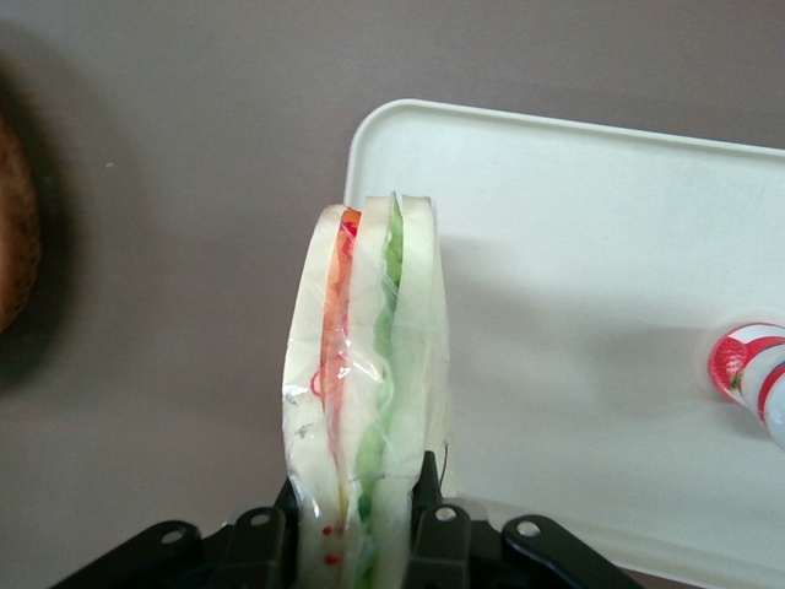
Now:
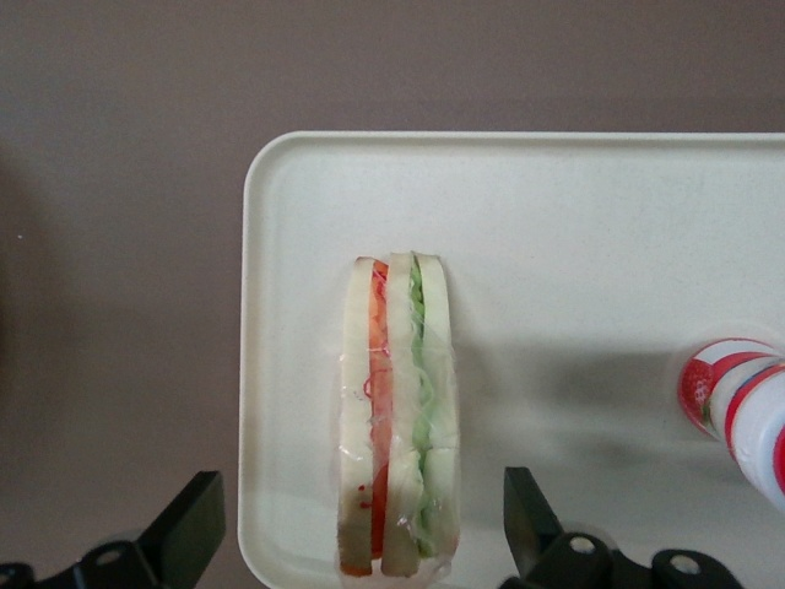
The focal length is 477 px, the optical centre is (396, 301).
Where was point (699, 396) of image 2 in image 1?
[731, 368]
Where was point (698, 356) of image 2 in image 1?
[733, 335]
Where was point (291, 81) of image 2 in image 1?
[402, 46]
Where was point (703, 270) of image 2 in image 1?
[748, 264]
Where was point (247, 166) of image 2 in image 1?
[353, 124]
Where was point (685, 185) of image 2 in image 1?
[748, 191]
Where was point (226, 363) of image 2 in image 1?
hidden
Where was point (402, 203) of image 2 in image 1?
[497, 176]
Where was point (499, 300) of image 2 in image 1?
[571, 272]
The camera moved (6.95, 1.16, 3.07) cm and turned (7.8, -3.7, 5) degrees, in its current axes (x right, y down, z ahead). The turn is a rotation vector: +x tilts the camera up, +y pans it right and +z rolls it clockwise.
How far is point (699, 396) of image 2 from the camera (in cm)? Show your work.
In image 1: (731, 368)
Lens distortion: small
With the camera's turn undone = (731, 368) rotated by (-7.8, 3.7, -5) degrees = (797, 407)
Parallax in x = 797 - 699 = 98 px
Pixels from centre = 797 - 396 = 401 px
Depth = (focal length × move right - pixels from centre × move ahead) / parallax = (477 × 6.95 - 401 × 3.07) / 98 = (3315.15 - 1231.07) / 98 = 2084.08 / 98 = 21.3 cm
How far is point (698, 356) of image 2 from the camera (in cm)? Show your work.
In image 1: (733, 335)
Lens distortion: small
With the camera's turn undone = (733, 335) rotated by (-7.8, 3.7, -5) degrees = (792, 371)
Parallax in x = 792 - 698 = 94 px
Pixels from centre = 792 - 396 = 396 px
Depth = (focal length × move right - pixels from centre × move ahead) / parallax = (477 × 6.95 - 396 × 3.07) / 94 = (3315.15 - 1215.72) / 94 = 2099.43 / 94 = 22.3 cm
